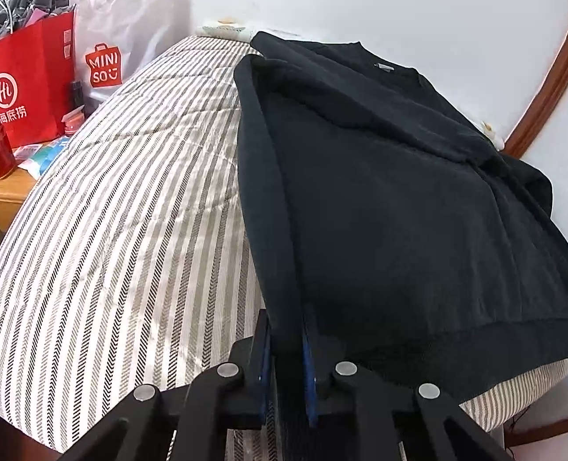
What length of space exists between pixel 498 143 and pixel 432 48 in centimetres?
35.8

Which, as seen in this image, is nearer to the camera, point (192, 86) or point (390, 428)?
point (390, 428)

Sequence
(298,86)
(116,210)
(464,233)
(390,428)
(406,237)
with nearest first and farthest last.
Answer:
(390,428) < (116,210) < (406,237) < (464,233) < (298,86)

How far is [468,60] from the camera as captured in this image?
44.8cm

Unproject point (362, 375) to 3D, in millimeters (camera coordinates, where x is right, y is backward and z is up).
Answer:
(24, -70, -43)

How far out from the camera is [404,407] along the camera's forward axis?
5.8 centimetres

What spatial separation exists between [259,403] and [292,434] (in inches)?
1.89

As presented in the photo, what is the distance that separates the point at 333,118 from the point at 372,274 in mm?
165

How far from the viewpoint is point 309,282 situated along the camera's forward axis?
14.3 centimetres

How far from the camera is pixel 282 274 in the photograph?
0.380 feet

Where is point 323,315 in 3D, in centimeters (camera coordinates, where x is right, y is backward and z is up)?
(2.0, -13.4, -4.4)

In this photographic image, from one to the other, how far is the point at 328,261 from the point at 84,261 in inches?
5.52

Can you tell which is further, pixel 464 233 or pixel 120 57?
pixel 120 57

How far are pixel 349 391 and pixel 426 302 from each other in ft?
0.374

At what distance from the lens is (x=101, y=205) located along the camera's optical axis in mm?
145

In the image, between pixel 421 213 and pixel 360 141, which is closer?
pixel 421 213

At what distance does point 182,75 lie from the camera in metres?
0.293

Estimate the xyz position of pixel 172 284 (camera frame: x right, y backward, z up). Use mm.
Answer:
(-58, -131, -27)

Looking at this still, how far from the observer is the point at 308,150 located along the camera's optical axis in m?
0.211

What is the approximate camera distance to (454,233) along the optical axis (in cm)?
19.9

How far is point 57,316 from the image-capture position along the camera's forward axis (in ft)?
0.316

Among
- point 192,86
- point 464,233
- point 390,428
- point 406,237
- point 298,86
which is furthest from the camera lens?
point 192,86
